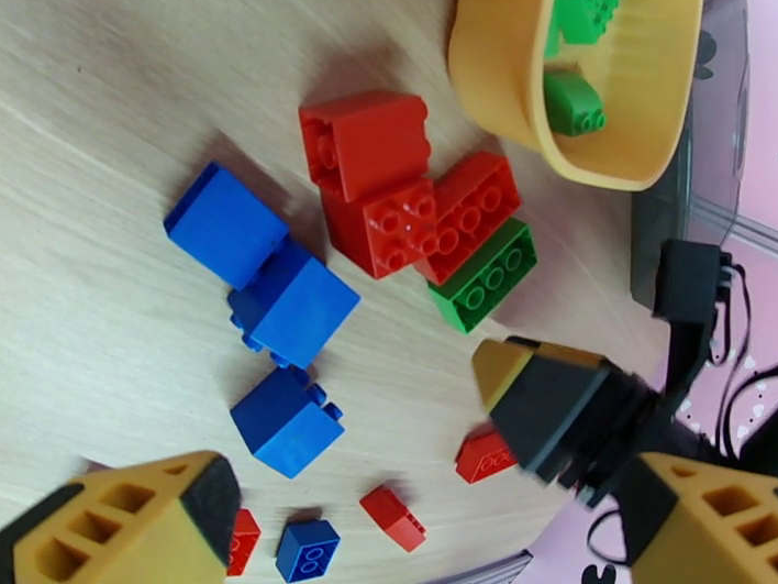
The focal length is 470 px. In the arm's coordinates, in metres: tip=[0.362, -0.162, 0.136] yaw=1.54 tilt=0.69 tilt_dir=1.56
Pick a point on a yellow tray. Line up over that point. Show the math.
Yellow tray: at (498, 80)
Where the gripper would land: (244, 285)
Offset right in the picture ≈ 0.099 m
Offset up in the picture ≈ 0.071 m
Picture right, in the arm's axes = (cos(yaw), sin(yaw)) = (cos(1.54), sin(1.54)) = (0.031, 1.000)
Picture up, in the arm's axes = (-sin(yaw), cos(yaw)) = (-1.000, 0.031)
Move = offset right · picture right + offset up · picture up = 0.099 · (0.031, 1.000) + 0.071 · (-1.000, 0.031) = (-0.068, 0.101) m
Target = tip + move = (0.362, -0.162) + (-0.068, 0.101) = (0.294, -0.061) m
Length of the move = √((-0.068)² + 0.101²) = 0.122 m
Lined up before the move (within 0.02 m)? 0.122 ≥ 0.02, so no
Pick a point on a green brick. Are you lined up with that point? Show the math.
Green brick: at (484, 276)
Where the gripper would land: (244, 285)
Offset right in the picture ≈ 0.125 m
Offset up in the picture ≈ -0.035 m
Picture right, in the arm's axes = (cos(yaw), sin(yaw)) = (cos(1.54), sin(1.54)) = (0.031, 1.000)
Picture up, in the arm's axes = (-sin(yaw), cos(yaw)) = (-1.000, 0.031)
Move = offset right · picture right + offset up · picture up = 0.125 · (0.031, 1.000) + (-0.035) · (-1.000, 0.031) = (0.039, 0.124) m
Target = tip + move = (0.362, -0.162) + (0.039, 0.124) = (0.401, -0.038) m
Length of the move = √(0.039² + 0.124²) = 0.130 m
Lined up (within 0.02 m)? 0.130 ≥ 0.02, so no
